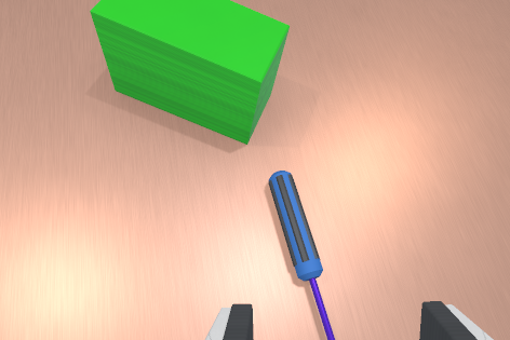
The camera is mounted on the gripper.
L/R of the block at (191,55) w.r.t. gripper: left
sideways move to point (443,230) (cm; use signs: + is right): 10.3
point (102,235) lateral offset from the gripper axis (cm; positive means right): -12.5
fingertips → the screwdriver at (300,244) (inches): 3.7
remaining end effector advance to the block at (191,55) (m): 0.099
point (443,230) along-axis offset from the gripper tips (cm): 14.1
